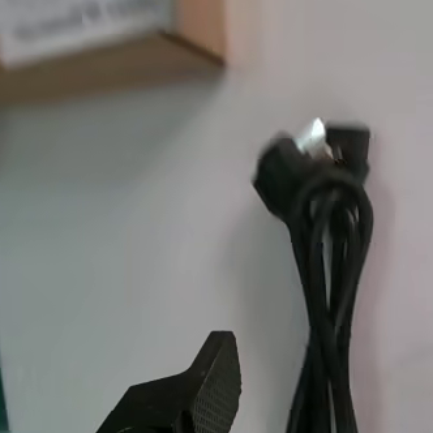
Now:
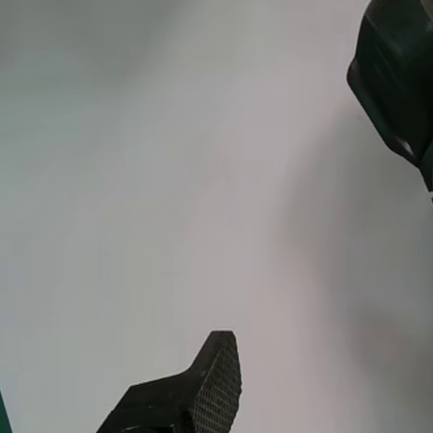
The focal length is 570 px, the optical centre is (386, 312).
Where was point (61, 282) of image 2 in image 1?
[74, 315]
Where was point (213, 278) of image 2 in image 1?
[177, 301]
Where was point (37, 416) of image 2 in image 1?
[44, 418]
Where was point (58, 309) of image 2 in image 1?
[69, 335]
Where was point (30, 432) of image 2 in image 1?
[37, 432]
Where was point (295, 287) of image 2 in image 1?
[227, 301]
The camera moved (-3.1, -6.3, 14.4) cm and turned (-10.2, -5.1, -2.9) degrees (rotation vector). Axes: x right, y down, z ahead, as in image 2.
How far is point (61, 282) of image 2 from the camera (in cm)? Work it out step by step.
Match in image 1: (74, 315)
Lens distortion: small
Corrected for the turn = (74, 315) rotated by (10.2, 5.1, 2.9) degrees = (135, 200)
Parallax in y = 200 - 282 = -82 px
Pixels from centre = 200 - 312 = -112 px
Depth = (focal length * move down - pixels from centre * move ahead) / parallax = (570 * (-6.3) - (-112) * 14.4) / (-82) = (-3591 - (-1612.8)) / (-82) = -1978.2 / (-82) = 24.1 cm
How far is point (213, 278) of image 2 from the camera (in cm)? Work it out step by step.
Match in image 1: (177, 301)
Lens distortion: small
Corrected for the turn = (177, 301) rotated by (10.2, 5.1, 2.9) degrees = (233, 190)
Parallax in y = 190 - 278 = -88 px
Pixels from centre = 190 - 312 = -122 px
Depth = (focal length * move down - pixels from centre * move ahead) / parallax = (570 * (-6.3) - (-122) * 14.4) / (-88) = (-3591 - (-1756.8)) / (-88) = -1834.2 / (-88) = 20.8 cm
